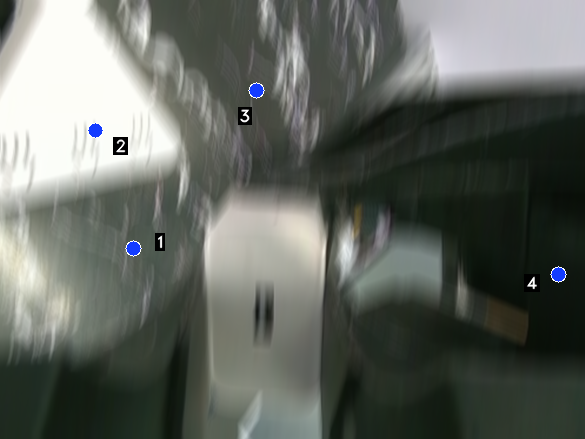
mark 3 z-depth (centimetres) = 44.4
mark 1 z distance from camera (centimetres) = 35.7
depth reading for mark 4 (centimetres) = 14.3
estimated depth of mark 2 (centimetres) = 28.7
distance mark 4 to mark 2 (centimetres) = 26.3
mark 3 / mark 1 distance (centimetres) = 19.5
